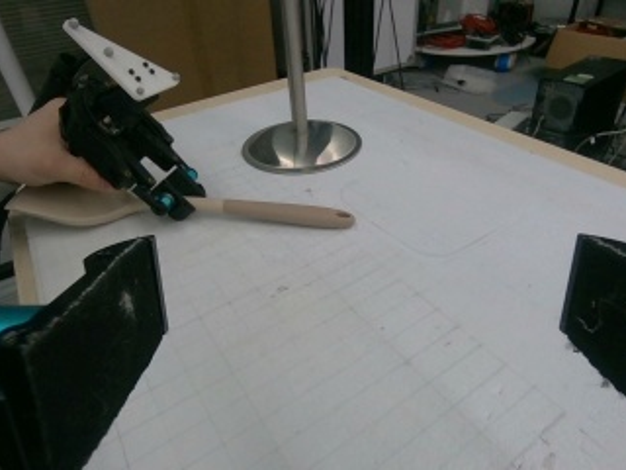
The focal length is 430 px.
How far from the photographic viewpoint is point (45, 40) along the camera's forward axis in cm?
231.0

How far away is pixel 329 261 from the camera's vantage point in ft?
1.172

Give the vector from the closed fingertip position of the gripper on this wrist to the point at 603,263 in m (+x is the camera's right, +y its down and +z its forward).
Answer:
(0.045, -0.001, -0.033)

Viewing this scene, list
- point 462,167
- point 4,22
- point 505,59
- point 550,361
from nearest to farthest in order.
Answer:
point 550,361 < point 462,167 < point 4,22 < point 505,59

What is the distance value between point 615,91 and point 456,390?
1.793 m

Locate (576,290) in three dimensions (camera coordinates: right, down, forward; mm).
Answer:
(54, 12, 87)

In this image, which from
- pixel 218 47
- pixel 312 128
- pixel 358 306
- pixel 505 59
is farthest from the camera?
pixel 505 59

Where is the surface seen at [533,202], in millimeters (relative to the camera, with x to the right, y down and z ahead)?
(212, -31, 407)

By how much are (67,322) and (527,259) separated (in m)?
0.351

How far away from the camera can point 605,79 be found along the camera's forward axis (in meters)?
1.491

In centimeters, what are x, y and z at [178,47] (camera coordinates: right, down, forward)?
(-60.1, -84.0, 190.7)

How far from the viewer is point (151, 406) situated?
260mm

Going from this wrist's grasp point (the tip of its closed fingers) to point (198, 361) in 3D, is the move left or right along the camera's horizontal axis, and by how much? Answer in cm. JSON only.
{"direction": "left", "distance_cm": 8.6}

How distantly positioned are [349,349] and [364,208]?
173 mm

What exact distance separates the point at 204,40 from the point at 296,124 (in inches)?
65.45

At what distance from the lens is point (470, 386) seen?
0.835 feet

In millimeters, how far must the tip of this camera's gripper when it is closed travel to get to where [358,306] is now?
208

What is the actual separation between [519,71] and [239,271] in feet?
10.472

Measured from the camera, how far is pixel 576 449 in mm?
221

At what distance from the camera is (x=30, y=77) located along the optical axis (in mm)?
2368

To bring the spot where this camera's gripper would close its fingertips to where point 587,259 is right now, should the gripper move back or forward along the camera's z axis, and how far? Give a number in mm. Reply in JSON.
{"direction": "back", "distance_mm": 29}

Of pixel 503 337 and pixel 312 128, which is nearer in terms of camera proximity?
pixel 503 337

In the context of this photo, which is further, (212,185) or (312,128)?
(312,128)

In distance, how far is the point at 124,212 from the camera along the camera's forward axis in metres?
0.432

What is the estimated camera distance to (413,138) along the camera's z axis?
1.778 ft

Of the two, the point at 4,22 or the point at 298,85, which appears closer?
the point at 298,85

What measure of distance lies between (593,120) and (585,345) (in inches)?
72.98
